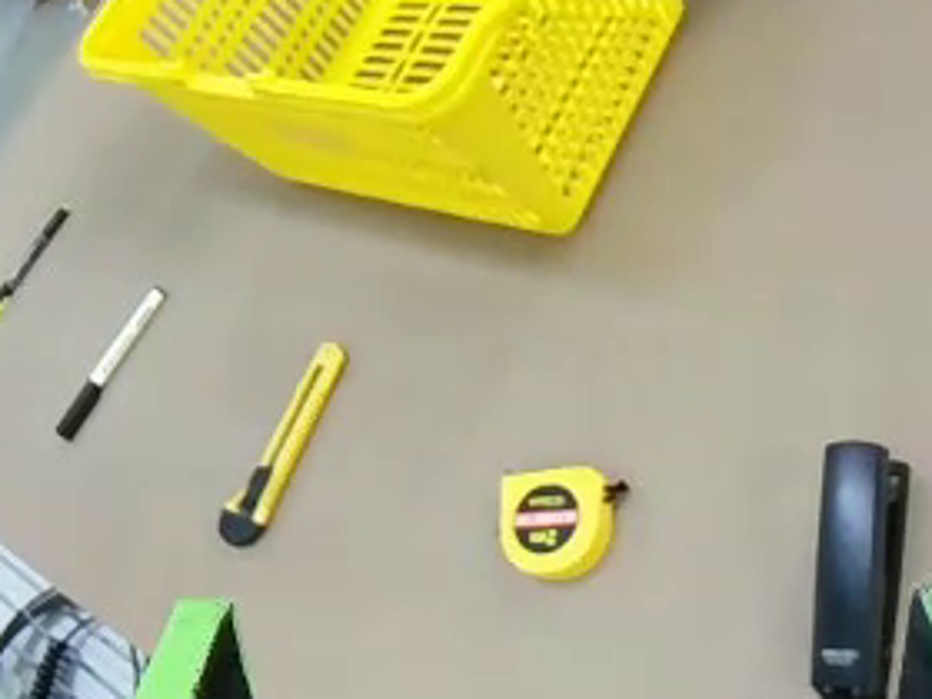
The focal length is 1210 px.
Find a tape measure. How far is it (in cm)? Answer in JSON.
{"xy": [557, 520], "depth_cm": 62.2}
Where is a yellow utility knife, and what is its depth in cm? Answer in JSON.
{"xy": [281, 437], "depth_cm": 75.0}
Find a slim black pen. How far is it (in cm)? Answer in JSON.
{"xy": [18, 271], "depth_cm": 101.0}
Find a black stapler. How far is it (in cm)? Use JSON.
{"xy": [857, 567], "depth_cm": 51.3}
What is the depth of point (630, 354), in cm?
68.2
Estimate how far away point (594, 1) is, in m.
0.68
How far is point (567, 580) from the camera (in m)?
0.63
